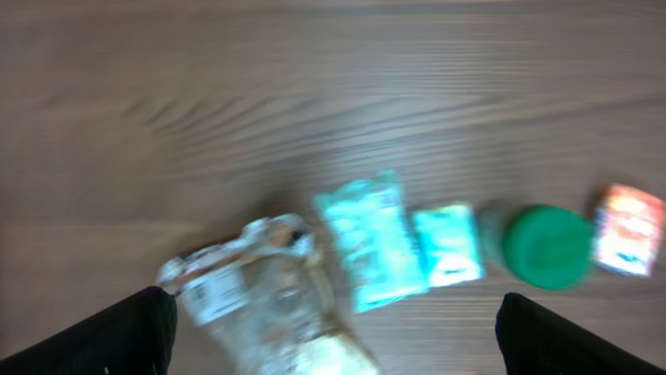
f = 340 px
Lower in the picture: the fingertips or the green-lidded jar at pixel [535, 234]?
The fingertips.

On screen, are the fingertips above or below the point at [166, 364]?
Above.

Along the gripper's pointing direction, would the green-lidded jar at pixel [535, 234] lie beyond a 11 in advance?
No.

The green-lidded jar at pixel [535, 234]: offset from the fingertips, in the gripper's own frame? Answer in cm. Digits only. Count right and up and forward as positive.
[15.5, -7.4, 14.7]

